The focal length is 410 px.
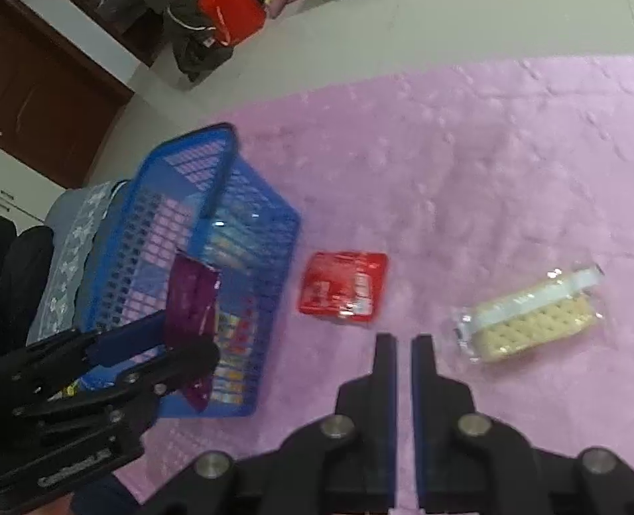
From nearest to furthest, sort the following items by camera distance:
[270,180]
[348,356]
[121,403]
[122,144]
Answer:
[121,403] → [348,356] → [270,180] → [122,144]

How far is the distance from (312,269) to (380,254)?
7.0 cm

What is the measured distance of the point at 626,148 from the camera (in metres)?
0.229

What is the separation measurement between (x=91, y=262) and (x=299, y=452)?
2.854ft

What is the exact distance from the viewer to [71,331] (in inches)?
8.79

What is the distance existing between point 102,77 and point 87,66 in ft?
0.490

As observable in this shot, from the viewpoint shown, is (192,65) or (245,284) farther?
(192,65)

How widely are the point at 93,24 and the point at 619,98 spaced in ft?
10.415

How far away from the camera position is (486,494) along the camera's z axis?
0.062 metres

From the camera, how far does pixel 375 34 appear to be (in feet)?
3.902

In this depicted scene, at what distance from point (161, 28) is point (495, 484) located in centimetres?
397.5

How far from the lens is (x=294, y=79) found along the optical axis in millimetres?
1356

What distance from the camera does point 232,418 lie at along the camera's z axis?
366mm

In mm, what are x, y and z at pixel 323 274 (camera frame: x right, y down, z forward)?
(5, 15, 359)

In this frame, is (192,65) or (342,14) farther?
(192,65)

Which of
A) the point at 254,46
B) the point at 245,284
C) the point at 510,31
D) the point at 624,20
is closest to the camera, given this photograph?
the point at 245,284

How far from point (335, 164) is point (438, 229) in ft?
0.474

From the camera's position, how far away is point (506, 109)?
307 millimetres

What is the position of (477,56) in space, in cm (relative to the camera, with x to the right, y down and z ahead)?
(39.9, -53.0, 90.4)

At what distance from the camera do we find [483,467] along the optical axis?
6.8 centimetres

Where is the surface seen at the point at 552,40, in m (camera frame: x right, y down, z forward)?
(0.564, -0.549, 0.779)

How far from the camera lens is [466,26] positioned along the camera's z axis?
965mm

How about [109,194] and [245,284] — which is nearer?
[245,284]
